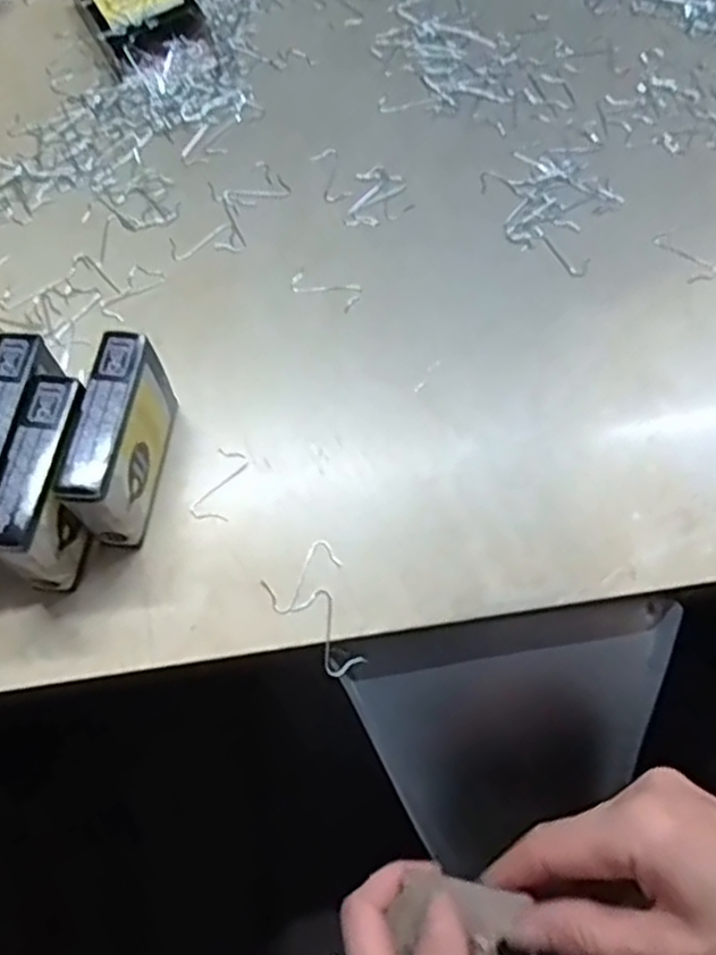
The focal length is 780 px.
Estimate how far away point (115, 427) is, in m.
0.313
